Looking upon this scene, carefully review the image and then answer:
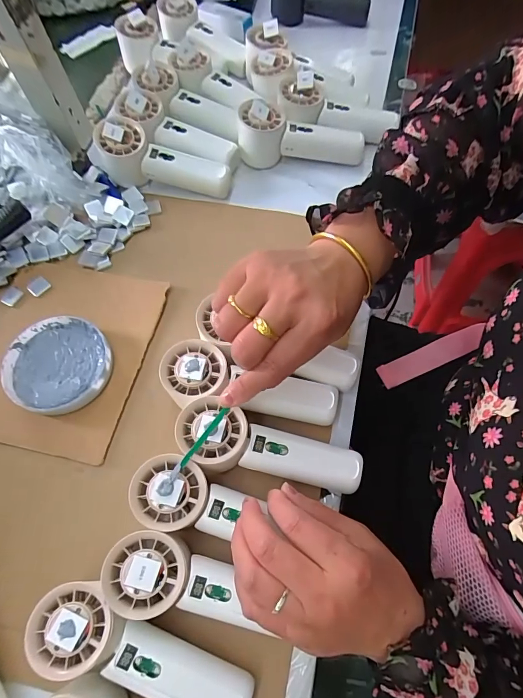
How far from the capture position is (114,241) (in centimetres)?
47.3

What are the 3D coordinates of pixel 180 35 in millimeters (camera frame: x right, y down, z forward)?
(-115, -449, 628)

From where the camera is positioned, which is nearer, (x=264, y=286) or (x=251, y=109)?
(x=264, y=286)

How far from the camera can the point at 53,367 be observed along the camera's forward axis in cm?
39.5

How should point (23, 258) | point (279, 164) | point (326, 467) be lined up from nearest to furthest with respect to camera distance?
1. point (326, 467)
2. point (23, 258)
3. point (279, 164)

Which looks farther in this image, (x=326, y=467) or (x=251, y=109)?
(x=251, y=109)

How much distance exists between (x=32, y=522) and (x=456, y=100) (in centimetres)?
49.5

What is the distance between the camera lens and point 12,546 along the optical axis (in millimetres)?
324

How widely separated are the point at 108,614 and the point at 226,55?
71.3 centimetres

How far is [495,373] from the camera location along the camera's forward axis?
247 millimetres

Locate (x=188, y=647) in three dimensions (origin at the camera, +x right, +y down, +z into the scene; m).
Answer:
(-0.053, 0.219, 0.254)

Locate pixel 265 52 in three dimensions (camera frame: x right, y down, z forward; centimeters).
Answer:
(0.9, -38.1, 55.6)

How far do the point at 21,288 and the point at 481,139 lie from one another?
0.469 meters

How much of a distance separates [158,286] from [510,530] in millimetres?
387

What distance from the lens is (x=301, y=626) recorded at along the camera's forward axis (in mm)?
219

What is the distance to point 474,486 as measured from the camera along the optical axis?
0.226 m

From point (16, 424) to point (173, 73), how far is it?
19.09 inches

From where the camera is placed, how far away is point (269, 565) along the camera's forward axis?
0.225 metres

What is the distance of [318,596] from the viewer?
8.48 inches

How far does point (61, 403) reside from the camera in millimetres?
370

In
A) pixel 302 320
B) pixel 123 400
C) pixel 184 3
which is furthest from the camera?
pixel 184 3

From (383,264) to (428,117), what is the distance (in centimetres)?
12.9
